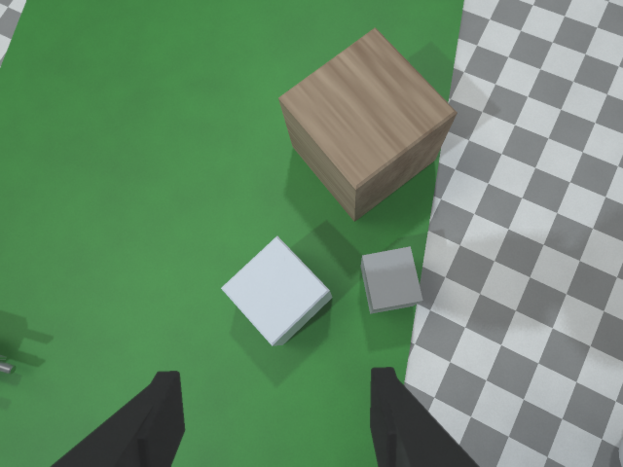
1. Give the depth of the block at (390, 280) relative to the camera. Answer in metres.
0.21 m
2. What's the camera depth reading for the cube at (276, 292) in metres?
0.21 m
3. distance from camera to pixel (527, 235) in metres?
0.25 m
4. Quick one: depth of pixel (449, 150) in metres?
0.26 m
